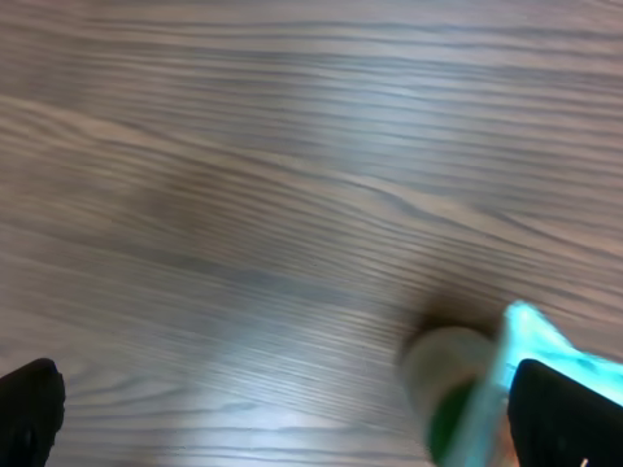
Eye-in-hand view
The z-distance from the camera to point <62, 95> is 9 inches.
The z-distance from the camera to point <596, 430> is 3 inches.
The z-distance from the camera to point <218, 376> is 11 inches.
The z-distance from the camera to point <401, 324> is 11 inches.
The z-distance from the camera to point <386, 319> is 11 inches.
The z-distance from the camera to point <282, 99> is 9 inches.
